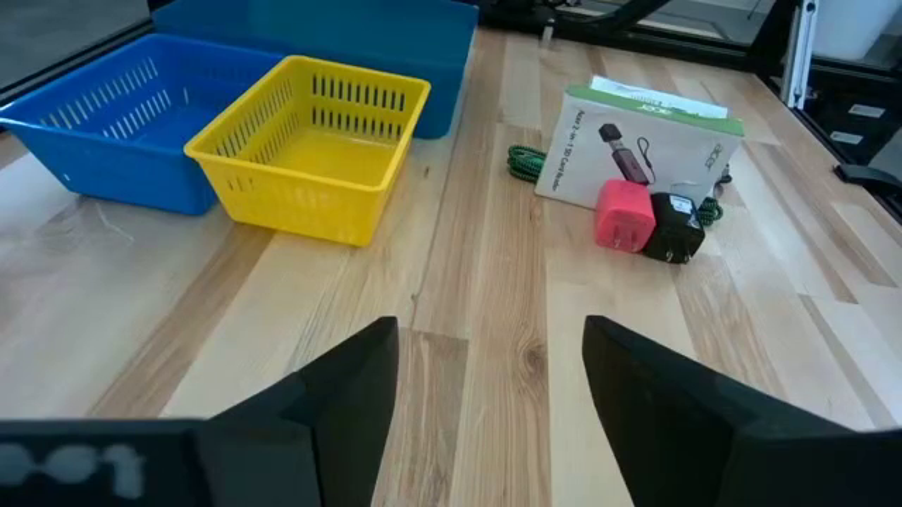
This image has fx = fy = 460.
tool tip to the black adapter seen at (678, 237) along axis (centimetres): 18.8
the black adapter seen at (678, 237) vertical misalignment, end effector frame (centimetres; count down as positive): 3.3
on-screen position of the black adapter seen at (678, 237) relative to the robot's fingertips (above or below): above
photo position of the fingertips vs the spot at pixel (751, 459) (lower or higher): higher
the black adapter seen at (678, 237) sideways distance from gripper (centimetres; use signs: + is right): 13.6
